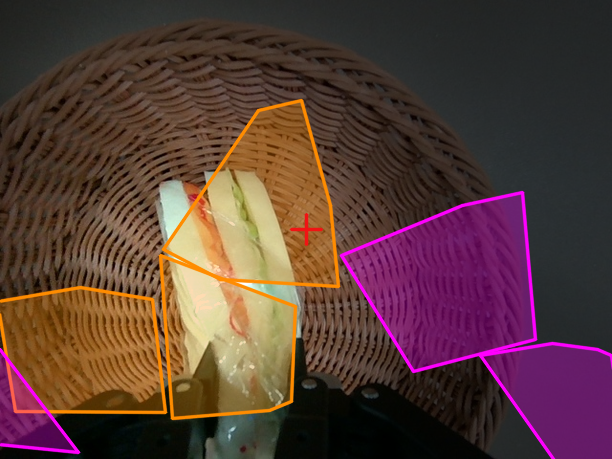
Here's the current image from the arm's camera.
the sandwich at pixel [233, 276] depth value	15.0 cm
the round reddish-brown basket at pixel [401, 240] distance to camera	21.5 cm
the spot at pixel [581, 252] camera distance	23.0 cm
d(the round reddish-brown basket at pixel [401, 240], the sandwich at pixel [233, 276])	10.7 cm
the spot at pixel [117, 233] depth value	21.3 cm
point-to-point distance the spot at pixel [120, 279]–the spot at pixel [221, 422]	12.4 cm
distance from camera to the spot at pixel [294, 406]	10.4 cm
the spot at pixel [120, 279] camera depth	21.8 cm
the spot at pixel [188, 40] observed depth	15.9 cm
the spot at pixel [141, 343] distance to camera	22.6 cm
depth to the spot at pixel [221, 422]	13.3 cm
